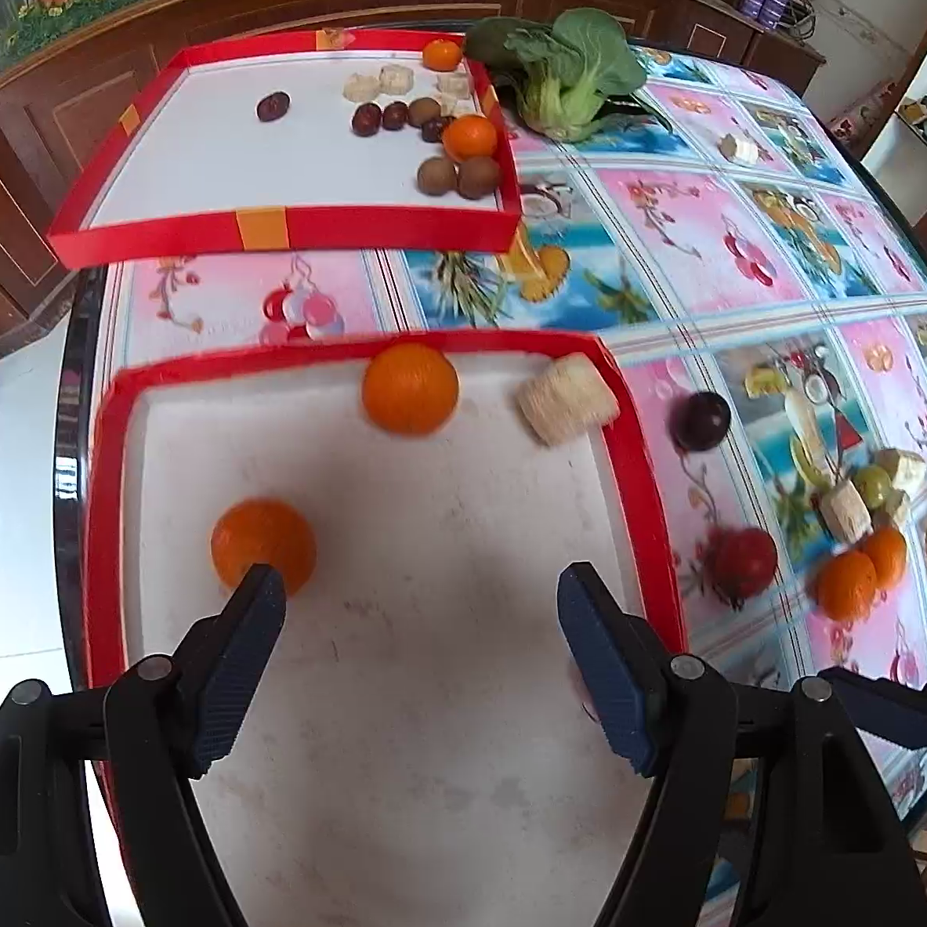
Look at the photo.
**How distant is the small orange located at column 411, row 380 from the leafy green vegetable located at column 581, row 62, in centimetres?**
It's about 26 cm.

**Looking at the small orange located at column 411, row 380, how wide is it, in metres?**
About 0.04 m across.

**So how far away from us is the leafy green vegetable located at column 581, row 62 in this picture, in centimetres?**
The leafy green vegetable located at column 581, row 62 sits about 23 cm away.

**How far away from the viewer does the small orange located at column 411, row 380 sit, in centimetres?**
It's about 17 cm away.

